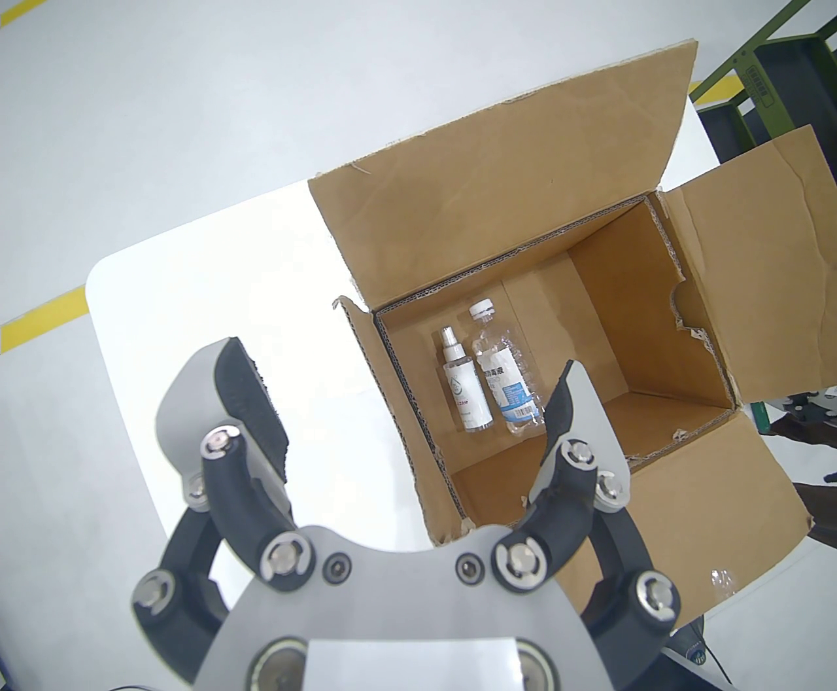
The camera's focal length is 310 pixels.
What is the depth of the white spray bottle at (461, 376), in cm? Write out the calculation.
Real size ≈ 13.9 cm
Endpoints: (444, 327), (480, 429)
Size in the image = √((480 − 444)² + (429 − 327)²) = 108 px
Distance = focal length × real size ÷ size in the image = 310 × 13.9 ÷ 108 = 39.9 cm
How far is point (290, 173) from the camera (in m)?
1.069
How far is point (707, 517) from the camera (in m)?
0.255
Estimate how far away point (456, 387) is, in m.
0.403
